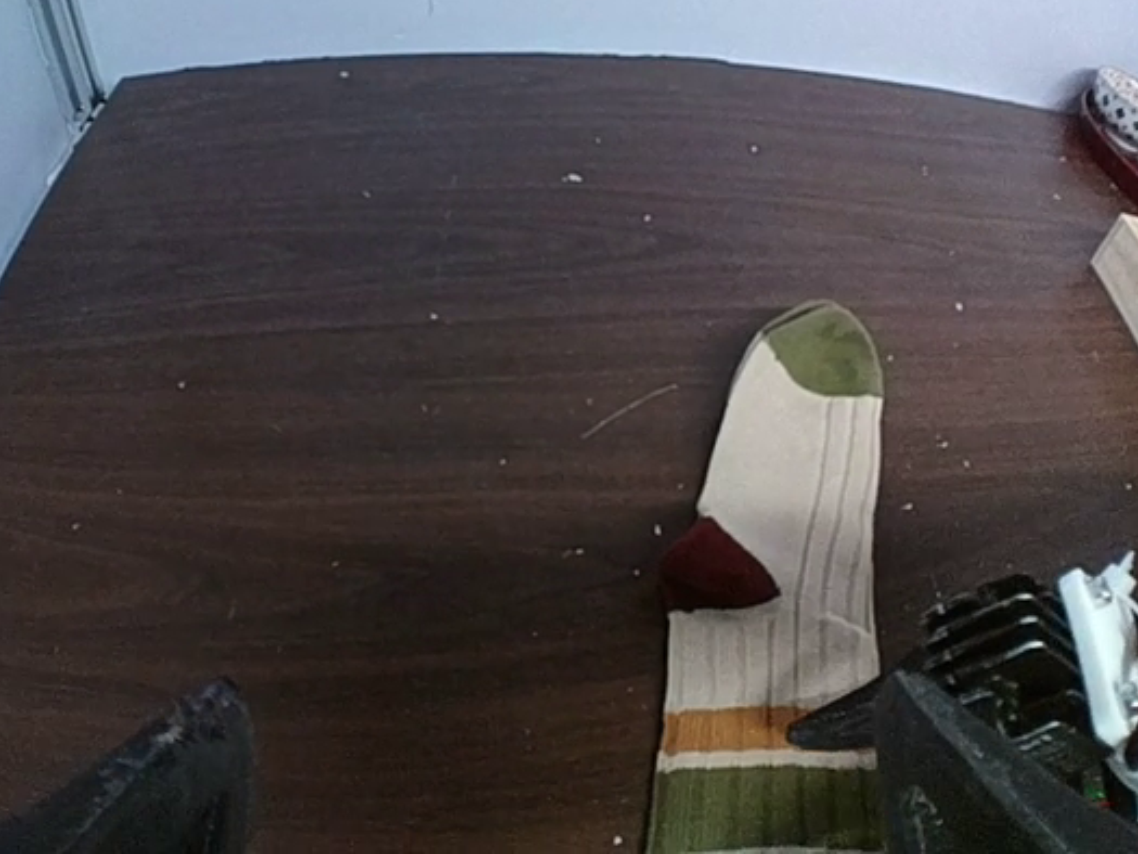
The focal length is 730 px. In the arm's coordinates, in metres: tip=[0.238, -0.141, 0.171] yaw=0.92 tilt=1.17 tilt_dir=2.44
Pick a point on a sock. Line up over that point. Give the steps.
Sock: pixel (785, 508)
Going straight down, the gripper lands at: (512, 823)
Offset right in the image ≈ 0.109 m
Offset up in the image ≈ 0.124 m
Image right, in the arm's axes = (cos(yaw), sin(yaw)) = (cos(0.92), sin(0.92)) = (0.606, 0.796)
Image up, in the arm's axes = (-sin(yaw), cos(yaw)) = (-0.796, 0.606)
Move = offset right × image right + offset up × image up = 0.109 × (0.606, 0.796) + 0.124 × (-0.796, 0.606) = (-0.033, 0.162) m
New position = tip + move = (0.238, -0.141) + (-0.033, 0.162) = (0.205, 0.021) m
Length of the move = √((-0.033)² + 0.162²) = 0.165 m
Lined up before moving (within 0.02 m)? 0.165 ≥ 0.02, so no
